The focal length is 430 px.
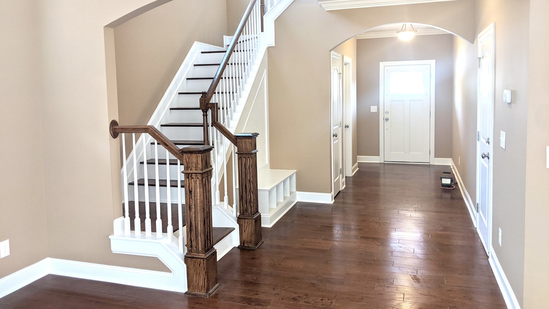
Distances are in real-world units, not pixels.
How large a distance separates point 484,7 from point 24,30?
4037 millimetres

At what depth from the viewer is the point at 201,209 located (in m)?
3.14

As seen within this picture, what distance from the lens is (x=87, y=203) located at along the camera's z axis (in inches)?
138

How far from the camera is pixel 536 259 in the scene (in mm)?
2486

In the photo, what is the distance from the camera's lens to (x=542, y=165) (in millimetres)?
2434

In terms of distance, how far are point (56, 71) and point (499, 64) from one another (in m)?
3.50

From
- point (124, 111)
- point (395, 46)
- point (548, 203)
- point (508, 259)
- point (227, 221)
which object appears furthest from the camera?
point (395, 46)

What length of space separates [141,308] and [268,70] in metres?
3.80

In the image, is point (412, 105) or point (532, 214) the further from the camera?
point (412, 105)

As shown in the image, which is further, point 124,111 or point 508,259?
point 124,111

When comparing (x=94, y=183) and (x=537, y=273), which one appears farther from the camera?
(x=94, y=183)

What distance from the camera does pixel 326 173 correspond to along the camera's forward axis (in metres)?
5.89

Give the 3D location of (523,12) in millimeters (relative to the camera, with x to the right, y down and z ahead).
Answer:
(1496, -853, 2600)

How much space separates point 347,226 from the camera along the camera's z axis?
4.81 m

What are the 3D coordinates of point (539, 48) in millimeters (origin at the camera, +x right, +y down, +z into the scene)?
(1473, -590, 2402)

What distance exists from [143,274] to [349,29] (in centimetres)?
386

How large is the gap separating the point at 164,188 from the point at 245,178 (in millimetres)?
924

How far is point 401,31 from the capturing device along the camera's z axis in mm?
8117

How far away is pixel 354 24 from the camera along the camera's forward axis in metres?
5.48

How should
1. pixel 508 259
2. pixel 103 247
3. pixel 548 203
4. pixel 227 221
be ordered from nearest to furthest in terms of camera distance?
pixel 548 203, pixel 508 259, pixel 103 247, pixel 227 221

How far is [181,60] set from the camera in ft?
19.7

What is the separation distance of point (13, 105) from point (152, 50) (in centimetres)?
229

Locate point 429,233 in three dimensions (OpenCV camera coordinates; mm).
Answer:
(1618, 824, 4520)
